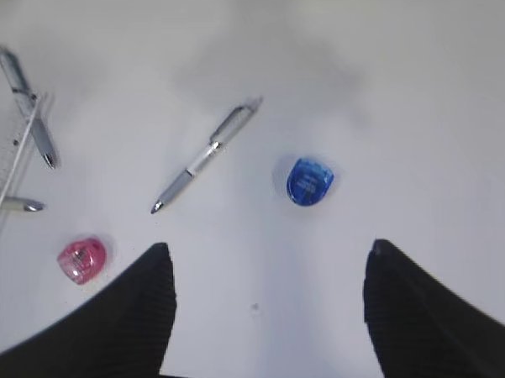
Input: I need the offset from my fingertips to the pink sharpener at pixel (82, 259) along my own left/right, up/down and forward/back axes.
Output: The move is 16.9 centimeters to the left, 16.9 centimeters down and 22.5 centimeters forward.
Input: lateral delta fingertips to the blue sharpener at pixel (307, 181)
Output: Best guess: 4.0 centimeters to the right.
Input: Compute the depth of the blue sharpener at pixel (307, 181) in camera coordinates.
Output: Maybe 35.7 centimeters.
